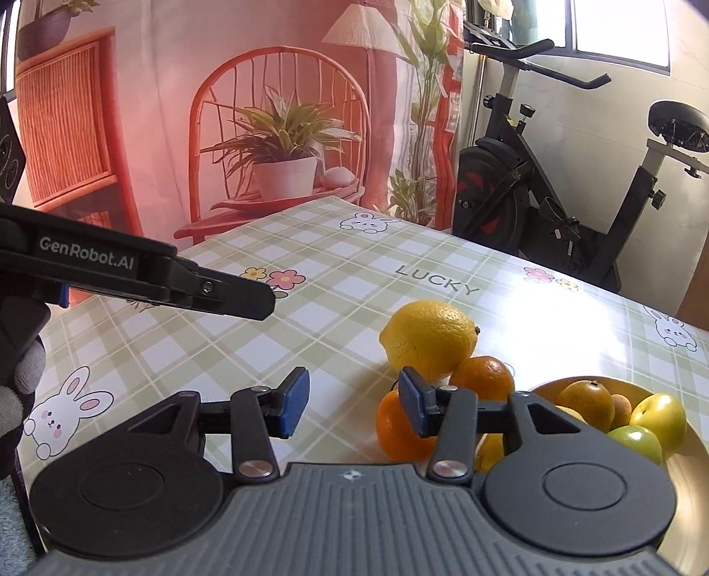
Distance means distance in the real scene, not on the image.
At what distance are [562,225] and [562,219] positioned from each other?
85 millimetres

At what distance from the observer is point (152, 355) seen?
0.236 metres

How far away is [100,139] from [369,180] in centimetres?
59.2

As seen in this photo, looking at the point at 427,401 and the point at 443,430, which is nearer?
the point at 443,430

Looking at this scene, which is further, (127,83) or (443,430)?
(127,83)

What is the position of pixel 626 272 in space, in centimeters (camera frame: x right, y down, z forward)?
(99.7, -7.3, 89.5)

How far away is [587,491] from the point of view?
0.124 ft

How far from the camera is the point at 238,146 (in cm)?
55.2

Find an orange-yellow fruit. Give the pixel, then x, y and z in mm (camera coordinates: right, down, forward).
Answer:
(586, 399), at (132, 60, 146)

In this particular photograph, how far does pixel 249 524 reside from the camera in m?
0.039

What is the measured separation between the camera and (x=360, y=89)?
625 millimetres

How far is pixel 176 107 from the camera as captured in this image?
45.2 centimetres

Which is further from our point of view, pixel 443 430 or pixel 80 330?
pixel 80 330

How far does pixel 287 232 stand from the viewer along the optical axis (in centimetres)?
44.0

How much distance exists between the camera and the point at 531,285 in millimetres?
326

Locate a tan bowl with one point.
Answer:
(691, 461)

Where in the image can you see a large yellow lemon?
[429,337]

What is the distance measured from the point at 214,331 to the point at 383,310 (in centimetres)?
14.8

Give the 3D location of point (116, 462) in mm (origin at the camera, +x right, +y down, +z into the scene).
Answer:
(-46, 33, 46)

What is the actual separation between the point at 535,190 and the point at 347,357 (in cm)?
94.4
